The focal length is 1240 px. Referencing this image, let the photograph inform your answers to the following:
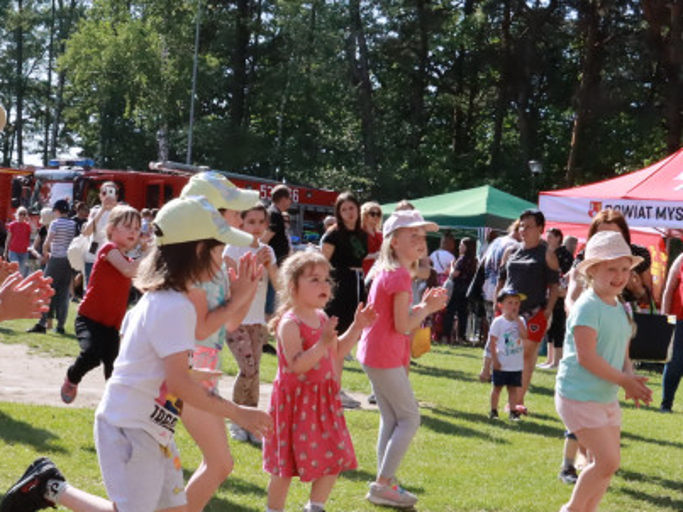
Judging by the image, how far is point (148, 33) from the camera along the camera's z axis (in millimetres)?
45883

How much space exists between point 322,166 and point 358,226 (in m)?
30.8

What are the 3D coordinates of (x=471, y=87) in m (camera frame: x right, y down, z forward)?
(4.89, -6.31, 48.11)

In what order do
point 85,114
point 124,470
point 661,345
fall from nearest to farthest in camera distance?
point 124,470 → point 661,345 → point 85,114

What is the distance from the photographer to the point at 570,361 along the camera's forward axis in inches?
291

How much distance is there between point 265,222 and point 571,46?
34.7 m

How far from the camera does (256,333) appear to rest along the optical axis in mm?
9800

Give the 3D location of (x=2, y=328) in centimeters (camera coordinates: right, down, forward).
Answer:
(-499, 105, 1792)

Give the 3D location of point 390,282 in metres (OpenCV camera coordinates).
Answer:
(0.31, 0.17, 7.88)

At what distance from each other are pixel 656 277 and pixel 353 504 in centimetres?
1510

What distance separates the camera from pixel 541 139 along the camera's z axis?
1855 inches

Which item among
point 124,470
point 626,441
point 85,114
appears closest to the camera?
point 124,470

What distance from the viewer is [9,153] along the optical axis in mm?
56195

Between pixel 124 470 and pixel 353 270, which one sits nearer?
pixel 124 470

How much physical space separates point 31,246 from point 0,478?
1423 cm

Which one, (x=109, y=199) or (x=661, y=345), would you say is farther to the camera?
(x=661, y=345)

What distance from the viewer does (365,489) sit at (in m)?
8.21

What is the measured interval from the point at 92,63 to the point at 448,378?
1299 inches

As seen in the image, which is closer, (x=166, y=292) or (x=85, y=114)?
(x=166, y=292)

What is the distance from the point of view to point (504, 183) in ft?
144

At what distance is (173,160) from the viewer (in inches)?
1797

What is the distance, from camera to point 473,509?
25.7 ft

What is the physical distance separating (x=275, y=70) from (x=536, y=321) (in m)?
33.2
